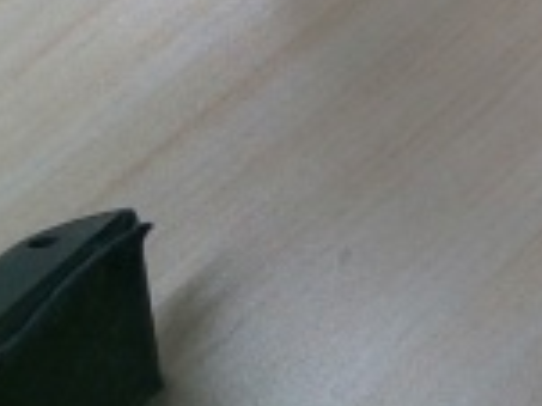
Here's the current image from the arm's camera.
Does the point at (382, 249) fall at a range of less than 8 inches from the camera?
yes
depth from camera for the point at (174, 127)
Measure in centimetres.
12.1 centimetres
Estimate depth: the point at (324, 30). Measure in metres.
0.124 metres
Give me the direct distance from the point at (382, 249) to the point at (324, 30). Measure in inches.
1.5 inches
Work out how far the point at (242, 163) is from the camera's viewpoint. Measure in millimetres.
116 millimetres
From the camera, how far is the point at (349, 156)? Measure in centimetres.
11.3 centimetres
